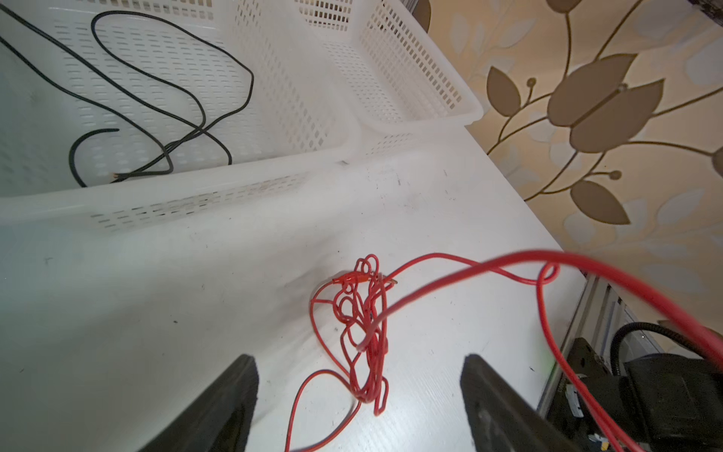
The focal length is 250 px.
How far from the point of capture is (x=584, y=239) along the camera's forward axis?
0.542m

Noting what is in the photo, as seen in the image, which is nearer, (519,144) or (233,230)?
(233,230)

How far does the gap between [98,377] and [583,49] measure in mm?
759

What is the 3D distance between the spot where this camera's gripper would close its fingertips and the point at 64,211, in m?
0.164

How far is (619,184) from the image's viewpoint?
0.476 m

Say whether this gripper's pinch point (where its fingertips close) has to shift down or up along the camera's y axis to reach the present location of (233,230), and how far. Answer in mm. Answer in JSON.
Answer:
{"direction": "up", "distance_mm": 46}

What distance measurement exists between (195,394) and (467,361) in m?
0.211

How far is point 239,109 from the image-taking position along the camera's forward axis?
0.320 meters

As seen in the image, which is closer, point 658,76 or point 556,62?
point 658,76

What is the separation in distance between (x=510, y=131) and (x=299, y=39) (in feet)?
1.665

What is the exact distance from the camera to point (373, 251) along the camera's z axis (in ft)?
1.054

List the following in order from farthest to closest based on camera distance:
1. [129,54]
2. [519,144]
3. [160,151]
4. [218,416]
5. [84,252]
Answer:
[519,144] > [129,54] > [160,151] > [84,252] > [218,416]

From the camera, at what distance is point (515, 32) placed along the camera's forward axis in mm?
511

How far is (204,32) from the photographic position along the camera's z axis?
357 mm

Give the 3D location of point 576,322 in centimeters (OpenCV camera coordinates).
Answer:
(36.9, 15.5, 43.0)

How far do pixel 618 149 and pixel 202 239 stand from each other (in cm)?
67.8

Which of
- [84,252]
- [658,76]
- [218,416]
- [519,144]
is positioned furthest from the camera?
[519,144]

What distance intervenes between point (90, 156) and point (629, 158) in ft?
2.524

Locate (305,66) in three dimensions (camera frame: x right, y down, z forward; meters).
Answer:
(-0.062, -0.166, 0.280)

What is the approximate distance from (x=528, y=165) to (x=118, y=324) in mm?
711

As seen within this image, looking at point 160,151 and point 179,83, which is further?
point 179,83

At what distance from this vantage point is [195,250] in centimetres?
23.8

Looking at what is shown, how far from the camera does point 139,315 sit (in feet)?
0.661

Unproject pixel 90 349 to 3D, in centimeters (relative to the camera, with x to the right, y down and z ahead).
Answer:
(-19.6, 8.4, 18.2)

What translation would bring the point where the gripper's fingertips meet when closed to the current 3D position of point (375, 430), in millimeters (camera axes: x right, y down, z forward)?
(15, 128, 141)

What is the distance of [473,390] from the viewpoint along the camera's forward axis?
8.5 cm

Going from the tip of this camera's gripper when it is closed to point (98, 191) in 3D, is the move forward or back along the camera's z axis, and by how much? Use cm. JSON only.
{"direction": "forward", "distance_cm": 4.2}
